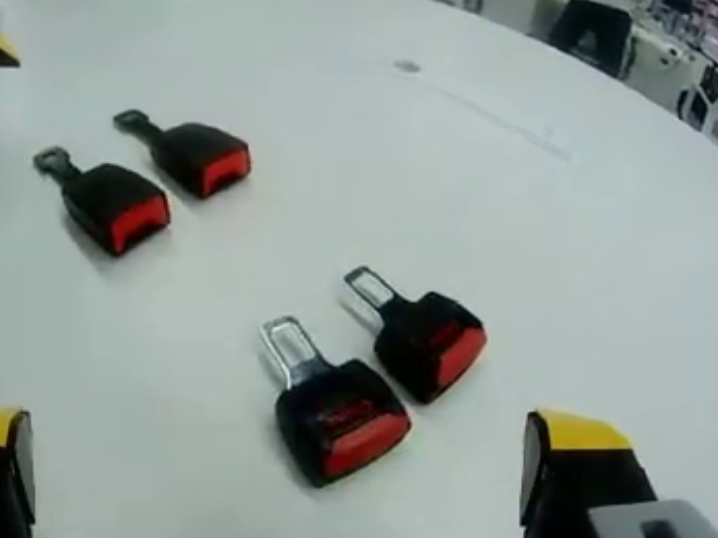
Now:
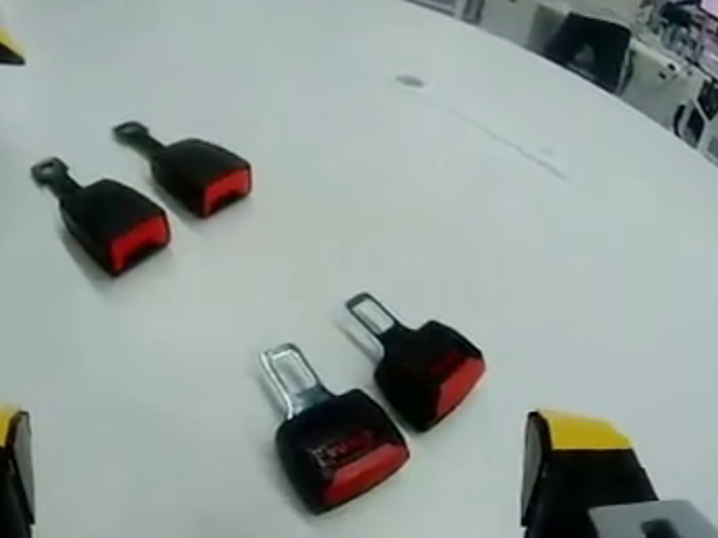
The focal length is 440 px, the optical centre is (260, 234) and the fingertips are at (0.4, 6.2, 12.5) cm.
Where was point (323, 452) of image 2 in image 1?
[323, 421]
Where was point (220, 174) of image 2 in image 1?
[218, 156]
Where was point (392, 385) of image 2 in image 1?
[392, 358]
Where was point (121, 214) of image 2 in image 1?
[121, 196]
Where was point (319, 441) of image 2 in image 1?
[319, 411]
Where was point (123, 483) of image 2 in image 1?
[125, 462]
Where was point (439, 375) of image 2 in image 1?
[440, 346]
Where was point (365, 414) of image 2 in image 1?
[365, 384]
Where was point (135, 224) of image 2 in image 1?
[135, 206]
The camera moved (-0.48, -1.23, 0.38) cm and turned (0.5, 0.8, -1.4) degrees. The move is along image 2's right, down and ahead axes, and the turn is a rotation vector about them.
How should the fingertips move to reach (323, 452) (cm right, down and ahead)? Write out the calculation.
In image 1: (323, 421)
Lens distortion: too large to triangulate
Depth ≈ 18.4 cm
Right of the camera ≈ 2.9 cm
Down from the camera ≈ 10.1 cm
From the fingertips = (right, down, depth) − fingertips = (2.9, 10.1, 18.4) − (0.4, 6.2, 12.5) = (2.5, 3.9, 5.9) cm
If I closed now, would that point be between the fingertips? no
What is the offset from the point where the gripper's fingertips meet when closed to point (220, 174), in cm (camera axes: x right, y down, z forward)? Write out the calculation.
In image 1: (218, 156)
Lens distortion: too large to triangulate
Depth ≈ 33.4 cm
Right of the camera = (x − centre x) × depth ÷ focal length = (220 − 260) × 33.4 ÷ 440 = -3.0 cm
Down from the camera = (y − centre y) × depth ÷ focal length = (174 − 234) × 33.4 ÷ 440 = -4.6 cm
From the fingertips = (right, down, depth) − fingertips = (-3.0, -4.6, 33.4) − (0.4, 6.2, 12.5) = (-3.4, -10.8, 20.9) cm
If I closed now, would that point be between the fingertips? no
